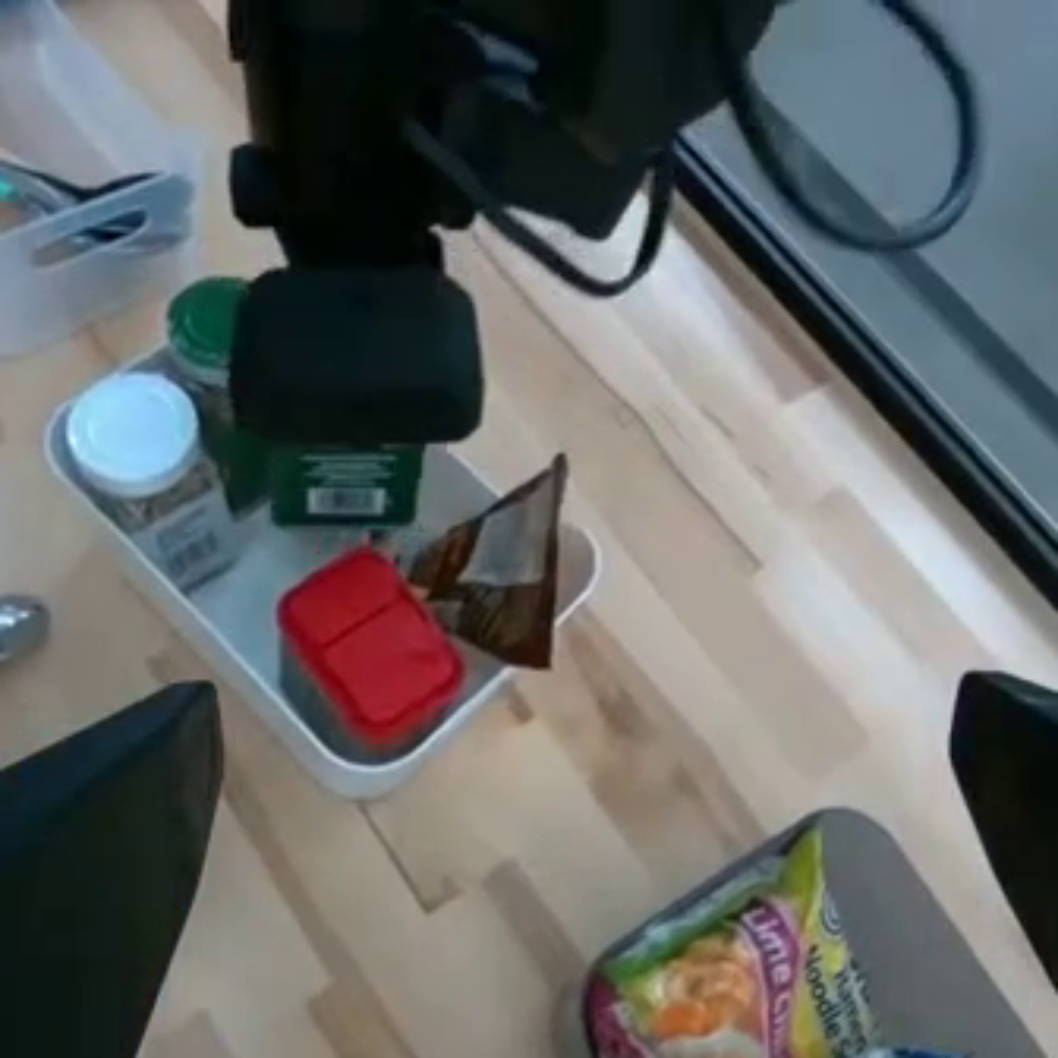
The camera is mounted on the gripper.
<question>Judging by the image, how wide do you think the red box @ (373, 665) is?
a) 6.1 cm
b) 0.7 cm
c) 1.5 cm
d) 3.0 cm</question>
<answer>a) 6.1 cm</answer>
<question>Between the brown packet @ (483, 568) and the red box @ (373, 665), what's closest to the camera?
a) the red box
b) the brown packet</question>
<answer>a) the red box</answer>
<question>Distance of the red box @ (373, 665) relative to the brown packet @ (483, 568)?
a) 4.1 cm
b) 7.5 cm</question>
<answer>b) 7.5 cm</answer>
